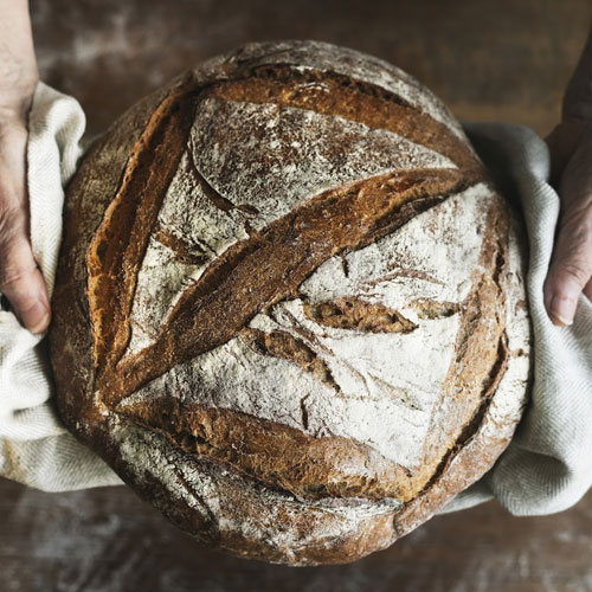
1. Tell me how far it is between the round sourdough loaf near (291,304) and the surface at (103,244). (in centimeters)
Approximately 10.4 centimeters.
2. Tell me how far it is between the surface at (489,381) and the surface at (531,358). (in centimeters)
Approximately 3.1 centimeters.
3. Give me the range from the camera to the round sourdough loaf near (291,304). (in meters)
Roughly 0.505 meters from the viewpoint.
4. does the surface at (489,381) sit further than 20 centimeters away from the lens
yes
